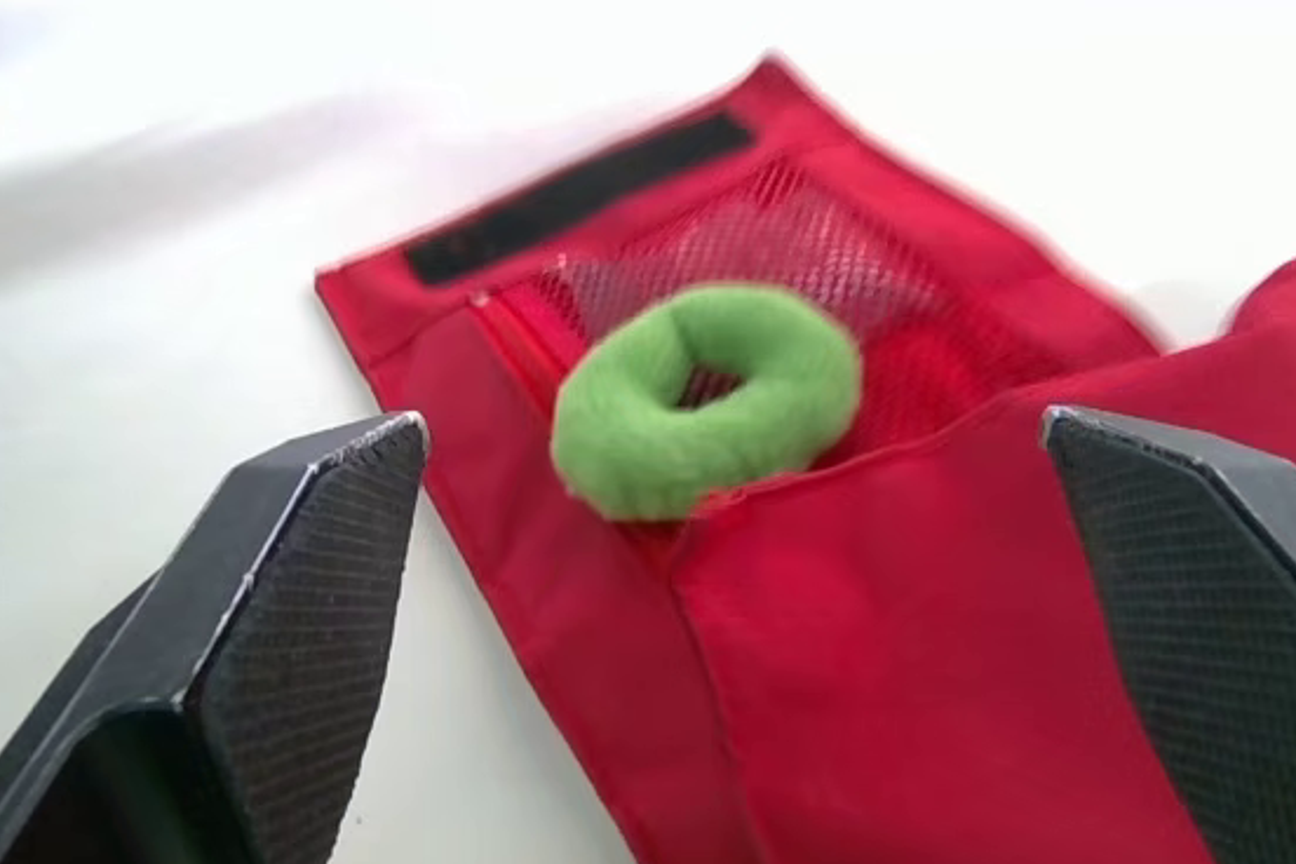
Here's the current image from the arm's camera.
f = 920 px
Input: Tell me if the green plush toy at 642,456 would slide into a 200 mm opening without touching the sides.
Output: yes
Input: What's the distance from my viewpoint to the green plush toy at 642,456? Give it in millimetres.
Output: 195
